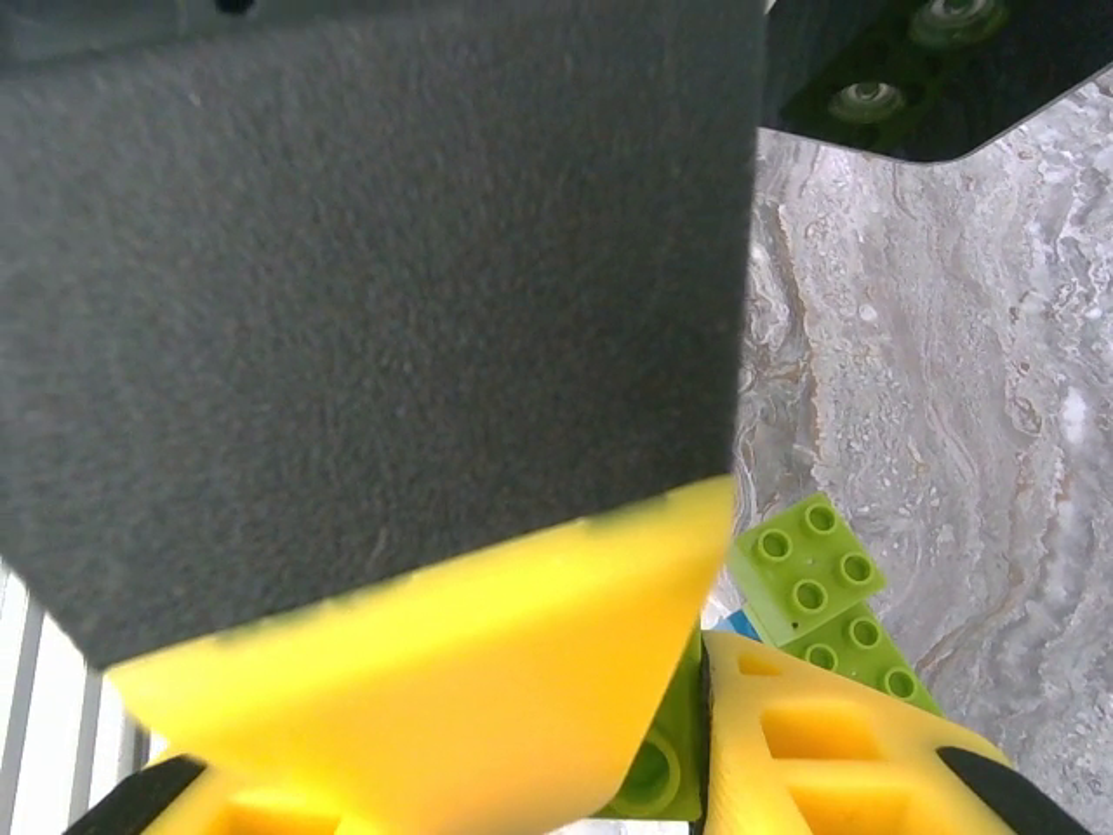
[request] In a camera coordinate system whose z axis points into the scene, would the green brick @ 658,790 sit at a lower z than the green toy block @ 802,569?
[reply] yes
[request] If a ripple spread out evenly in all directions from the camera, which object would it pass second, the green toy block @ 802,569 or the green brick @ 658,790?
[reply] the green toy block
